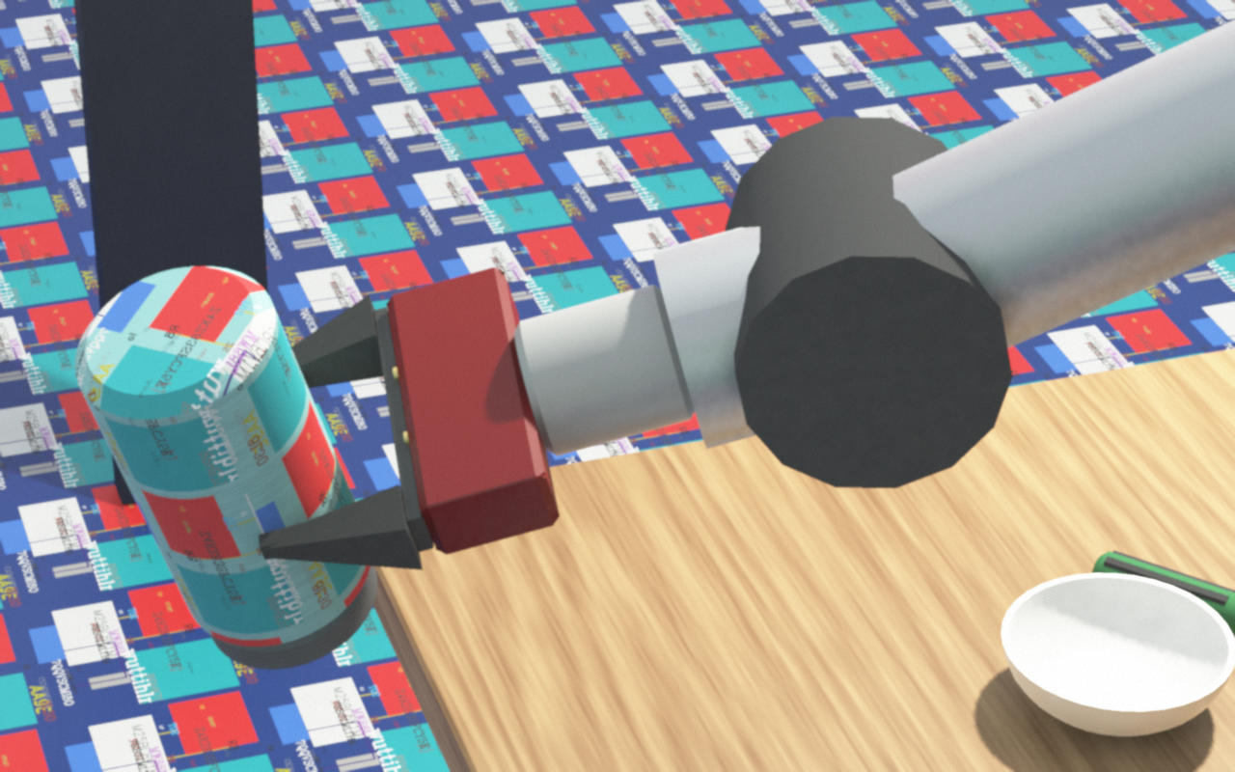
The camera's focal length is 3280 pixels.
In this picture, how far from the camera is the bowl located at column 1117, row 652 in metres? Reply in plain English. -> The z-distance from the camera to the bowl located at column 1117, row 652 is 1.48 m.
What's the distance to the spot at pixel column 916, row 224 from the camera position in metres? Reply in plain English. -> The range from the camera to the spot at pixel column 916, row 224 is 1.16 m.
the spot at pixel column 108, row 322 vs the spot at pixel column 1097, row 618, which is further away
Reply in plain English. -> Of the spot at pixel column 108, row 322 and the spot at pixel column 1097, row 618, the one sitting further away is the spot at pixel column 1097, row 618.
